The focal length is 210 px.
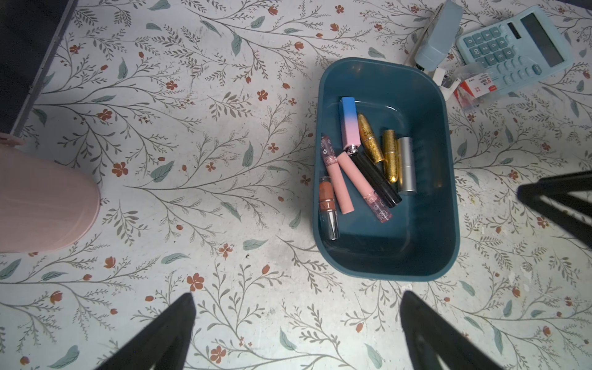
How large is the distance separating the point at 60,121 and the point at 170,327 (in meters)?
0.341

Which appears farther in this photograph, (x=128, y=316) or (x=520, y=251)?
(x=520, y=251)

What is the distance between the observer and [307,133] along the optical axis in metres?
0.305

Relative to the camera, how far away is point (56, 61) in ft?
0.924

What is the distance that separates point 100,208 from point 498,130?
1.947ft

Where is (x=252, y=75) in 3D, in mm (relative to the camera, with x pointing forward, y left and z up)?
(314, 65, 155)

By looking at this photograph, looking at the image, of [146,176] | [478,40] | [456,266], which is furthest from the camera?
[478,40]

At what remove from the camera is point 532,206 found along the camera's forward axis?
176 mm

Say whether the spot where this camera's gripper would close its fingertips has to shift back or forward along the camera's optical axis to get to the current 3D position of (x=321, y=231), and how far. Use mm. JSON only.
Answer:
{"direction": "forward", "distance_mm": 169}

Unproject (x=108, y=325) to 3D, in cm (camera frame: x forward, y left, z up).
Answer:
(22.5, 20.3, -14.4)

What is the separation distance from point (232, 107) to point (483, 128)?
404 millimetres

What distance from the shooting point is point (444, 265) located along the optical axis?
219 mm

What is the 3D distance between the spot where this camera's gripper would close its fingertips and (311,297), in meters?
0.180

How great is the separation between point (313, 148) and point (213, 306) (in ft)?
0.740

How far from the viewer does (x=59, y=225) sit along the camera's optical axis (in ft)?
0.685

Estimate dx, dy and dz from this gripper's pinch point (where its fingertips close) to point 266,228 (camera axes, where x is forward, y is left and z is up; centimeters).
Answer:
(17.3, 3.8, -0.2)

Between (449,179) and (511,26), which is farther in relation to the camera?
(511,26)

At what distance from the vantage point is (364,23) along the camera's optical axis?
36.3 cm

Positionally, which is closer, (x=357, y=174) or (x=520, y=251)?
(x=357, y=174)

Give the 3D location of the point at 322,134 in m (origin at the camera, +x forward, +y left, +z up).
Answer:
(0.303, -0.040, 0.069)

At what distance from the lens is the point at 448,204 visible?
9.46 inches

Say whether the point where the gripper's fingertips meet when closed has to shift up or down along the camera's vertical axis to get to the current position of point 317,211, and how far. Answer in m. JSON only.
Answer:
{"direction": "up", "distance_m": 0.024}

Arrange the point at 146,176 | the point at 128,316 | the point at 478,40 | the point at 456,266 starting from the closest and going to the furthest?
1. the point at 128,316
2. the point at 146,176
3. the point at 456,266
4. the point at 478,40

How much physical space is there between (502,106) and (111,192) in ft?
2.000

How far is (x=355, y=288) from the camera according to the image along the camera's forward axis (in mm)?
265

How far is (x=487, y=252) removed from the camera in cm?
29.6

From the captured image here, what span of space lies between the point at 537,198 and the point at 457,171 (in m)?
0.155
